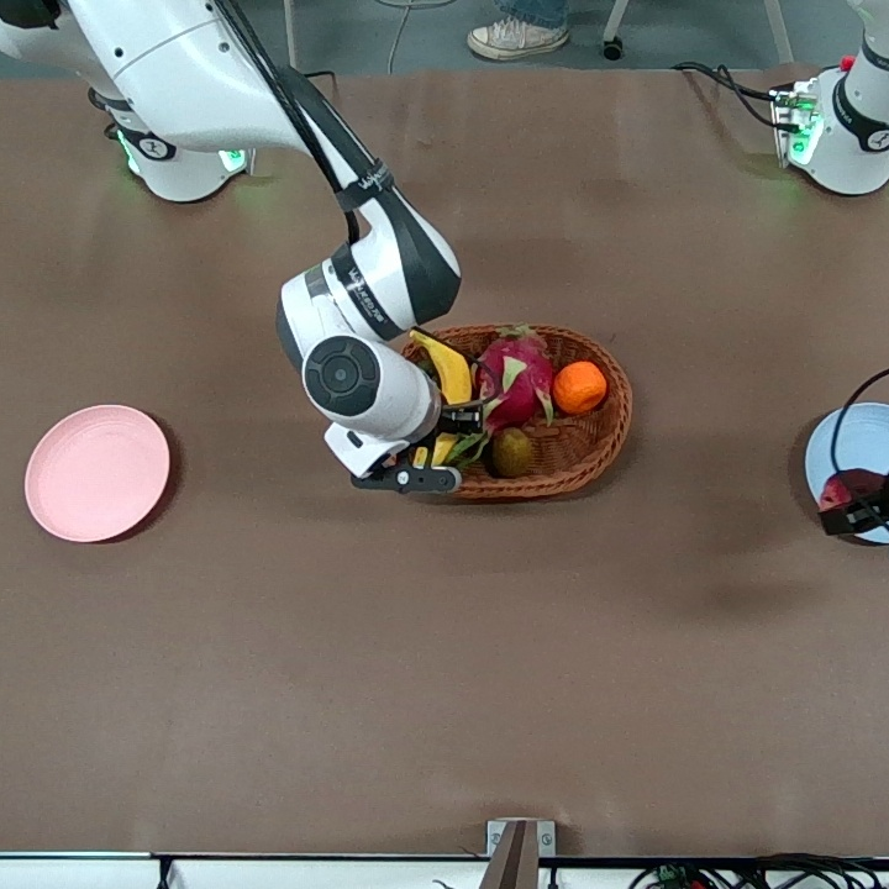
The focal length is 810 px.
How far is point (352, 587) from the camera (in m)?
1.08
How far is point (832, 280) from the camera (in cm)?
122.4
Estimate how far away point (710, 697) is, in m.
1.01
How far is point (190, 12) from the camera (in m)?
0.64
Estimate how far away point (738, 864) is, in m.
0.96
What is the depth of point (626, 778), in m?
0.98
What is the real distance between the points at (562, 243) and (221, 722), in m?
0.82
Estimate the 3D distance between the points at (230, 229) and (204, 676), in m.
0.68
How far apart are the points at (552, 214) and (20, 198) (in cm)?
85.1
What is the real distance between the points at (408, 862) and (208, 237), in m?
0.94
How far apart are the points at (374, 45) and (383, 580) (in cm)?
199.2
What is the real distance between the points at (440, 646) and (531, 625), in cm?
12.0
